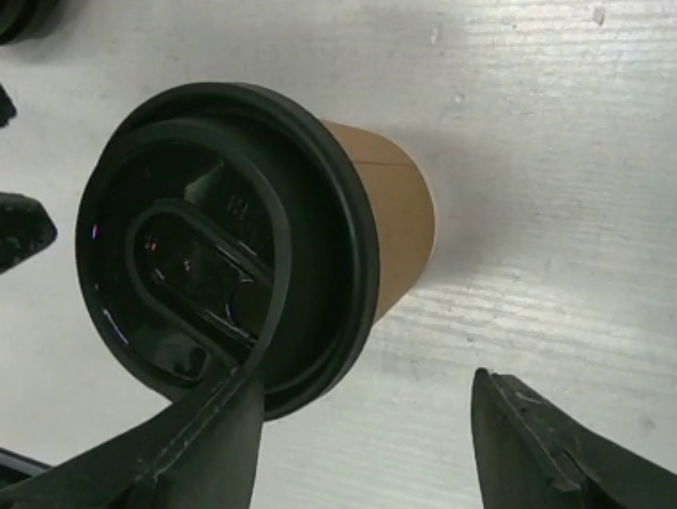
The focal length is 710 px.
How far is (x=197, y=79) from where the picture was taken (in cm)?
28.8

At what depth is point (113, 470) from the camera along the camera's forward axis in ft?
0.285

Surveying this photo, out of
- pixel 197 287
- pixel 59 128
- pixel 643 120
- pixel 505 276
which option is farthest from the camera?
pixel 59 128

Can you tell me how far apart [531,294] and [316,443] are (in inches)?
4.42

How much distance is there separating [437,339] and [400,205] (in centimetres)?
7.2

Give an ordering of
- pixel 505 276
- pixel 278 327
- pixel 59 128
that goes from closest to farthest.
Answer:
pixel 278 327 → pixel 505 276 → pixel 59 128

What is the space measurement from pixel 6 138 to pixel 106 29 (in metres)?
0.084

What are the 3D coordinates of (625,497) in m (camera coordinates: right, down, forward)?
(0.031, 0.026, 0.075)

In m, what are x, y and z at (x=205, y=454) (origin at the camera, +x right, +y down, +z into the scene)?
(-0.019, 0.029, 0.103)

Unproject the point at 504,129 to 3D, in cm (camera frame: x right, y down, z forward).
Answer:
(5.5, -4.2, 23.4)

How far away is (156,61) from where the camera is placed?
296 millimetres

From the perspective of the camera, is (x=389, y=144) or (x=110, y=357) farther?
(x=110, y=357)

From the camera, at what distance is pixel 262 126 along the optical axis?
16.9 cm

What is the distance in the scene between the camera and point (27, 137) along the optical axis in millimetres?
340

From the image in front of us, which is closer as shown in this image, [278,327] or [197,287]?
[278,327]

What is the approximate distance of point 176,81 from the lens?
0.293 metres

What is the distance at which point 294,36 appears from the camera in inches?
10.39

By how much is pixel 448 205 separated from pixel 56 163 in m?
0.192

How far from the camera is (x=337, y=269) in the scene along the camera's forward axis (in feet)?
0.550

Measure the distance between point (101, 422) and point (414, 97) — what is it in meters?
0.224

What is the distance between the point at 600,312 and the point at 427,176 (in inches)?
2.95

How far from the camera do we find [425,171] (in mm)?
249

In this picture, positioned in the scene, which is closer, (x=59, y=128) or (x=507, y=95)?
(x=507, y=95)
